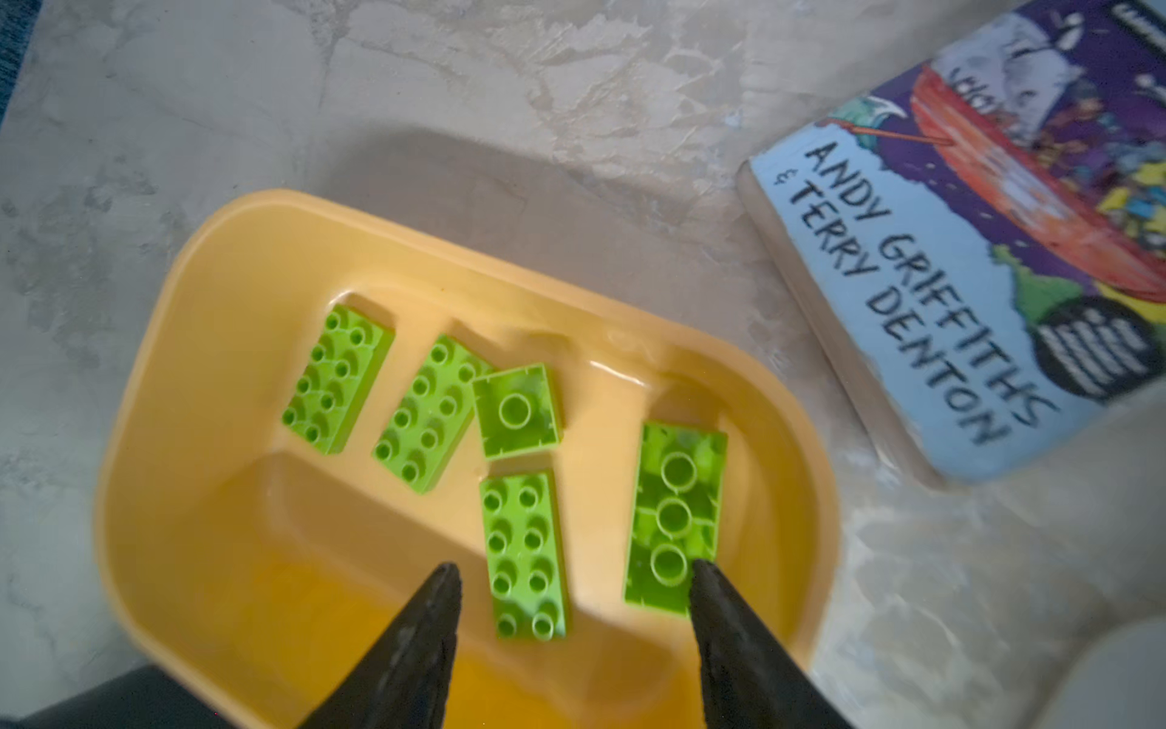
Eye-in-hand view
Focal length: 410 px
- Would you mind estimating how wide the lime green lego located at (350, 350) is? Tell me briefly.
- Somewhere near 1.4 in.
